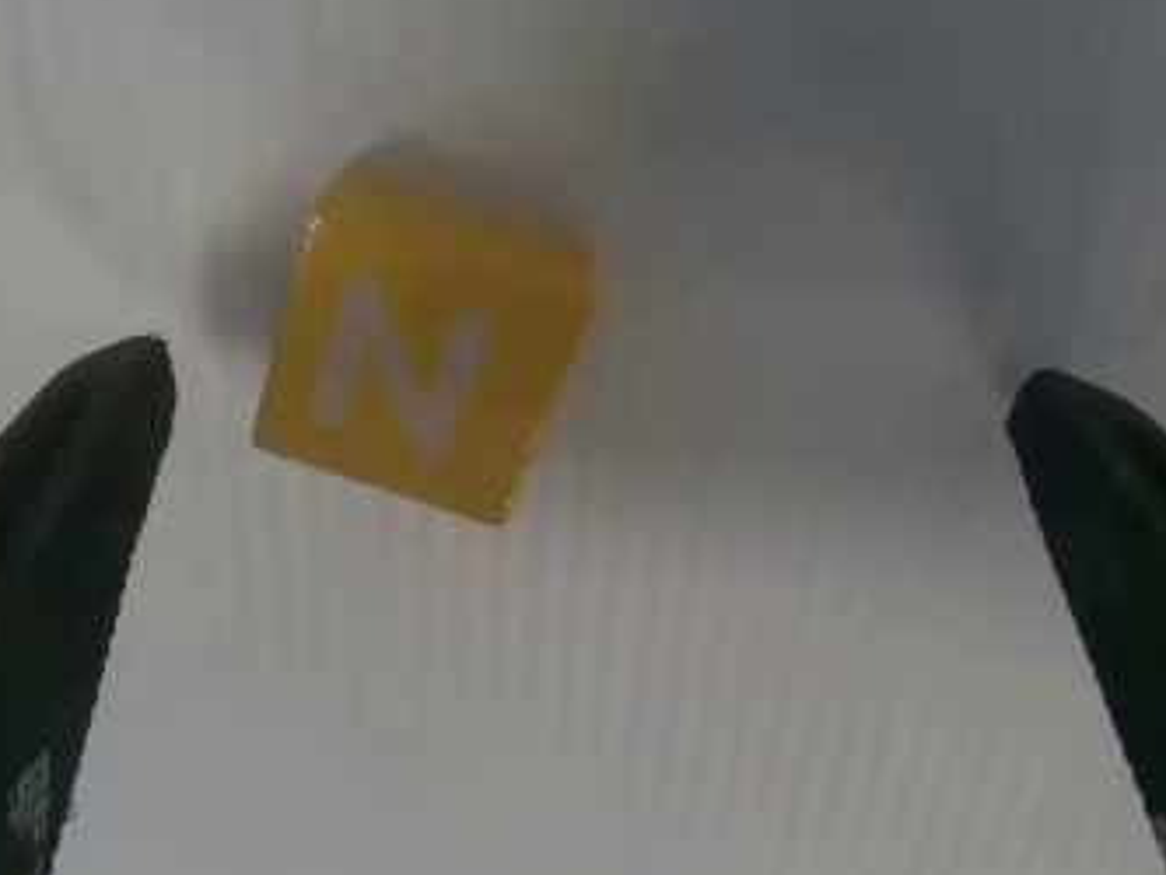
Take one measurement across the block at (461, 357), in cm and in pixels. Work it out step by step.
Actual size: about 2.8 cm
Opposite edges: (292, 302), (561, 391)
Size in the image = sqrt((561 - 292)^2 + (391 - 302)^2) = 283 px
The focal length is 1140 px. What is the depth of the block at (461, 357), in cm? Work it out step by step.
Distance from the camera = focal length * actual size / size in the image = 1140 * 2.8 / 283 = 11.3 cm
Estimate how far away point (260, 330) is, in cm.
13.3
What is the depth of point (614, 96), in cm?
11.6
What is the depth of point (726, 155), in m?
0.118
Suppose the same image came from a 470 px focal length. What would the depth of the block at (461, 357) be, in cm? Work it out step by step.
Distance from the camera = focal length * actual size / size in the image = 470 * 2.8 / 283 = 4.7 cm
